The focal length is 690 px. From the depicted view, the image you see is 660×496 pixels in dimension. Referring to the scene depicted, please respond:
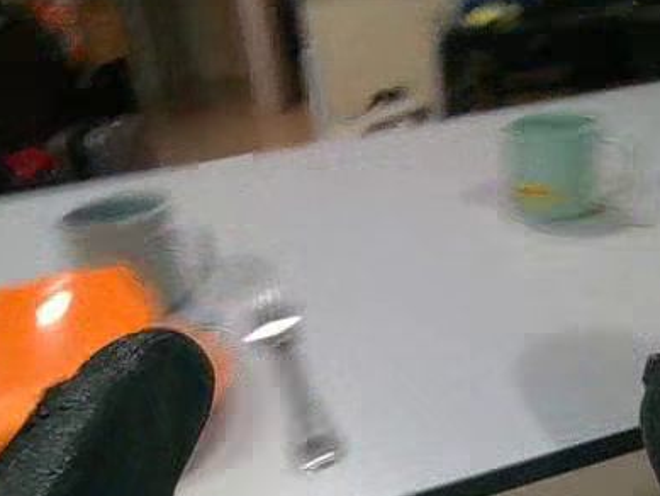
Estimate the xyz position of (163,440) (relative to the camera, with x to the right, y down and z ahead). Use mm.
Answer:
(-20, 24, 84)

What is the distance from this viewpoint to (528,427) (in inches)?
13.58

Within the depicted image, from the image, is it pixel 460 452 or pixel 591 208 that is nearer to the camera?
pixel 460 452

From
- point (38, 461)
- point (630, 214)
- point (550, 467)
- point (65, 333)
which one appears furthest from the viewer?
point (630, 214)

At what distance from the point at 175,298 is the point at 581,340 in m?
0.283

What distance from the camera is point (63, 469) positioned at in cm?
6.3

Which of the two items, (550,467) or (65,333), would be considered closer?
(550,467)

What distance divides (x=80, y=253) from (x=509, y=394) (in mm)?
289

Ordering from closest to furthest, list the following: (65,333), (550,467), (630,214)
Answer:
(550,467) < (65,333) < (630,214)

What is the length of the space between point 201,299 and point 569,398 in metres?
0.280

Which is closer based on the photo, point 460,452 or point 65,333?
point 460,452

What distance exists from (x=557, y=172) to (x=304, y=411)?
31.1 centimetres

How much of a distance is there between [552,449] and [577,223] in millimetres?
291

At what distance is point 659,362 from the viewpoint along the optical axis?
92mm

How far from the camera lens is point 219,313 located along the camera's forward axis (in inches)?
19.48

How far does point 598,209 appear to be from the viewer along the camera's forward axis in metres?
0.596

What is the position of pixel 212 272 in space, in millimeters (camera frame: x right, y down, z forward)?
(-95, 21, 570)

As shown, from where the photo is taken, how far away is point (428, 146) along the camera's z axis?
85.9 cm

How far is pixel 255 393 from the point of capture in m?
0.400

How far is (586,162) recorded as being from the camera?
0.567 metres

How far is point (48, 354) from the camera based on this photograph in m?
0.409

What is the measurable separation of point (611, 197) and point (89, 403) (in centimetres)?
61.5

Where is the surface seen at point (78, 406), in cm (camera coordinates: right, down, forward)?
(-2.6, 1.7, 7.3)
